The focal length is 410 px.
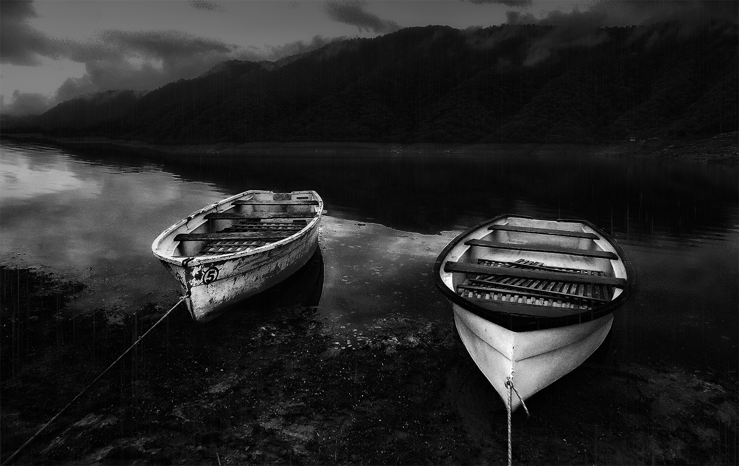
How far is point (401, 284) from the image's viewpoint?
11.2m

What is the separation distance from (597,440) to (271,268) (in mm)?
7261

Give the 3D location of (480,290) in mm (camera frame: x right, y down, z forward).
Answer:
(2012, 1041, 7492)

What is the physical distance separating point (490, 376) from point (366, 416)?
1.96 meters

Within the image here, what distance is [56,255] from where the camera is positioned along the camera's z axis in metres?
13.1

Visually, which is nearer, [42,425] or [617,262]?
[42,425]

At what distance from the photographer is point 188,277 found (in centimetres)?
789

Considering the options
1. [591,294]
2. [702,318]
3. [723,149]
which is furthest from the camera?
[723,149]

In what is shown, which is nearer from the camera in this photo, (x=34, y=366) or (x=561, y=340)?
(x=561, y=340)

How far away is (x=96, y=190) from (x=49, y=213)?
9523 mm

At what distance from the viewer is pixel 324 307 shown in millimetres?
9867

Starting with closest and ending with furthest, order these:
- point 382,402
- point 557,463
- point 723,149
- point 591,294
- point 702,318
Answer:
point 557,463, point 382,402, point 591,294, point 702,318, point 723,149

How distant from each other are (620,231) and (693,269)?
19.8ft

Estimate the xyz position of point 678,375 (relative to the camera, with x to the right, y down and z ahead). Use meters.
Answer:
(5.24, 2.41, 7.01)

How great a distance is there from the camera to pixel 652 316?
927cm

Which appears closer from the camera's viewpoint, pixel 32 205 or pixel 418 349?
pixel 418 349

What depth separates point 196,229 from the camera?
39.4 ft

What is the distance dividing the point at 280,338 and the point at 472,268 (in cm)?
404

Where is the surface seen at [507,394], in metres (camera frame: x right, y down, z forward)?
(1.94, 2.27, 5.82)

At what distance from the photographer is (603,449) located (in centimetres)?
538

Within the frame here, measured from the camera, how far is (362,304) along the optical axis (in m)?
9.99

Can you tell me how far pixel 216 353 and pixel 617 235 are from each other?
1676cm

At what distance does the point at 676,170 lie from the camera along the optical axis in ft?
172
